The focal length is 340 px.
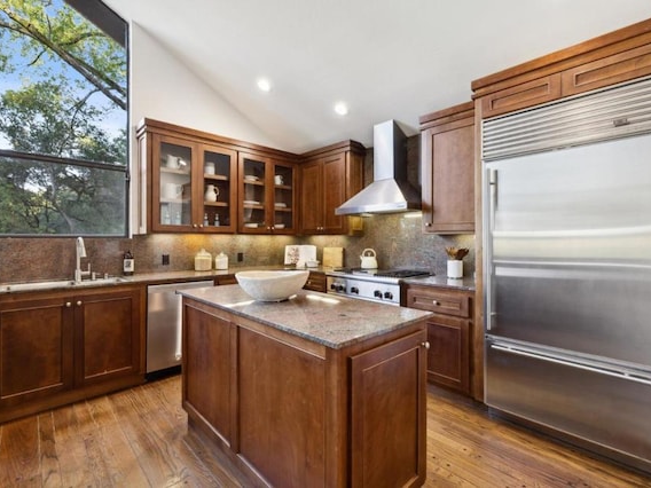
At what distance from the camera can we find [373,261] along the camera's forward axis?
3951 millimetres

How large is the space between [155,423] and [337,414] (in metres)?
1.87

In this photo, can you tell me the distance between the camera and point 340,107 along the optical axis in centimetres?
365

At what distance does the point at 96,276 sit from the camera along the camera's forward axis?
10.6 feet

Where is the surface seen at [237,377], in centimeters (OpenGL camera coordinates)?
(-47, -72, -181)

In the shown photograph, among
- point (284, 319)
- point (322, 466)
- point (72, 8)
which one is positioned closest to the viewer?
point (322, 466)

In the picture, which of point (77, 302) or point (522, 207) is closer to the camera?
point (522, 207)

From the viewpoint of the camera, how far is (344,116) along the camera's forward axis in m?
3.78

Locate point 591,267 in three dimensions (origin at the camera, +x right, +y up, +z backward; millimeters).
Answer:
(1586, -140, -2015)

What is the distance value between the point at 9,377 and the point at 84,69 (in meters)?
2.90

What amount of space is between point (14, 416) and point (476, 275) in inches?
142

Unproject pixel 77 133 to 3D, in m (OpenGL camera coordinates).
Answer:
(-2.43, 1.08, -3.28)

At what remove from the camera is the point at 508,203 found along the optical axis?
7.78 feet

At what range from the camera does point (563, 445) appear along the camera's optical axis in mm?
2177

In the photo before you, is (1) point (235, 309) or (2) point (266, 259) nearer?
(1) point (235, 309)

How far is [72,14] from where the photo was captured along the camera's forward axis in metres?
3.35

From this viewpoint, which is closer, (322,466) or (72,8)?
(322,466)

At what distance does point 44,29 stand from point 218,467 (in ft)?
13.5

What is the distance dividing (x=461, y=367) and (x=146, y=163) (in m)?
3.44

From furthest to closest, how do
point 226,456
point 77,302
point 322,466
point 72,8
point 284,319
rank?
point 72,8 → point 77,302 → point 226,456 → point 284,319 → point 322,466

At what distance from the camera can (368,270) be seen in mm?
3742

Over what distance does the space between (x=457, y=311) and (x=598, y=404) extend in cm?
99

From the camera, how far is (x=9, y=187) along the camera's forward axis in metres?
2.92
